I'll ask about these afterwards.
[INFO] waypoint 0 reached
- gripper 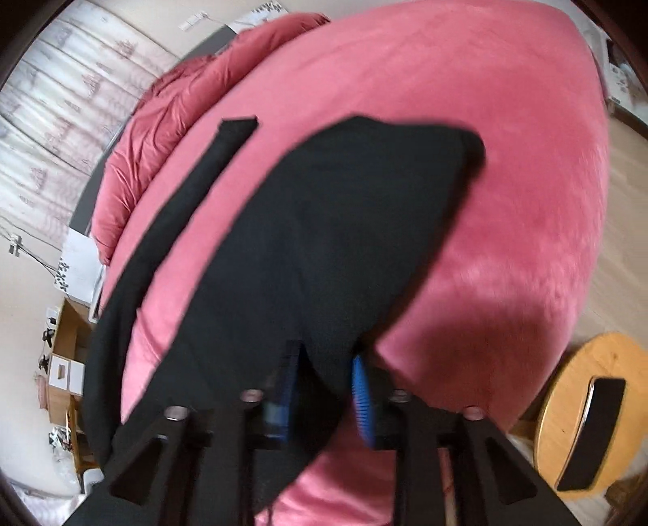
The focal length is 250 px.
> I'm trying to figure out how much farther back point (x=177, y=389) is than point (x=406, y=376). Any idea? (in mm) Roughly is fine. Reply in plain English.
Depth-wise, point (x=177, y=389) exceeds point (x=406, y=376) by 67 mm.
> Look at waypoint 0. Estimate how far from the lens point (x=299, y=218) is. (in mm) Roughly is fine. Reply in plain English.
The depth of point (x=299, y=218) is 163 mm.
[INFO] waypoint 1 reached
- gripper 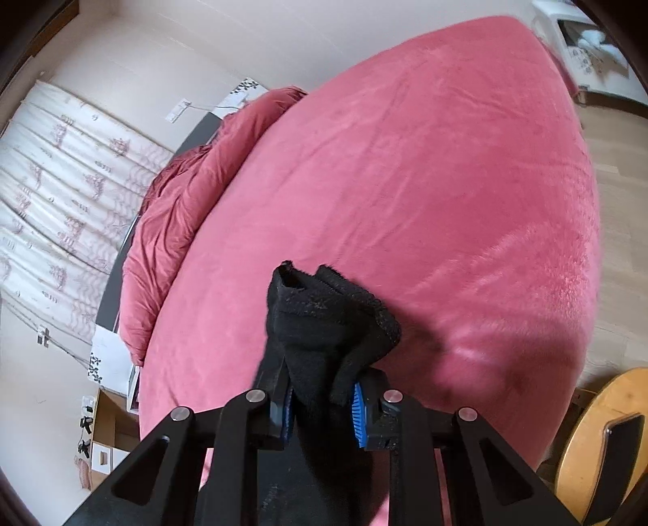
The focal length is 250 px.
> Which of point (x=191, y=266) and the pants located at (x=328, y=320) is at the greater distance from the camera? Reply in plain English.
Between the pants located at (x=328, y=320) and point (x=191, y=266), the one that lies farther from the camera is point (x=191, y=266).
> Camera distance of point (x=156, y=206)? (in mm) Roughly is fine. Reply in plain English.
Point (x=156, y=206) is at a depth of 1152 mm.
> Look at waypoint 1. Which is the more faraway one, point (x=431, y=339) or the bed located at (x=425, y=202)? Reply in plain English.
Checking point (x=431, y=339) against the bed located at (x=425, y=202), the farther from the camera turns out to be the bed located at (x=425, y=202).
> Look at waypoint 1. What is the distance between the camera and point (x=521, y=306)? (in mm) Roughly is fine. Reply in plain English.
Along the camera's viewing axis, point (x=521, y=306) is 119 mm out.
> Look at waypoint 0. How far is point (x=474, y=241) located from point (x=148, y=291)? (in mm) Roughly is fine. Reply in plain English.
Point (x=474, y=241) and point (x=148, y=291) are 395 mm apart.
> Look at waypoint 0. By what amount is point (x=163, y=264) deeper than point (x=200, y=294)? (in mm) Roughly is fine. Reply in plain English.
From the camera, point (x=163, y=264) is more distant than point (x=200, y=294) by 106 mm.
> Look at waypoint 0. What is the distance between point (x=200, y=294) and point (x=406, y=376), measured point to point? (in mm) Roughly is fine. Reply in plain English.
The 3D distance between point (x=200, y=294) and point (x=406, y=376) comes to 178 mm.
